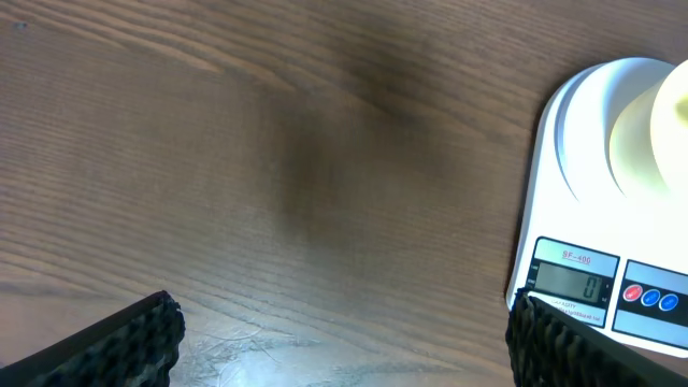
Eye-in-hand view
farther object (the spot at [53, 208] | the spot at [153, 352]): the spot at [53, 208]
the spot at [44, 296] depth from viewpoint: 24.1 centimetres
depth to the spot at [226, 319]: 24.9 centimetres
camera range to the spot at [575, 225]: 25.9 centimetres
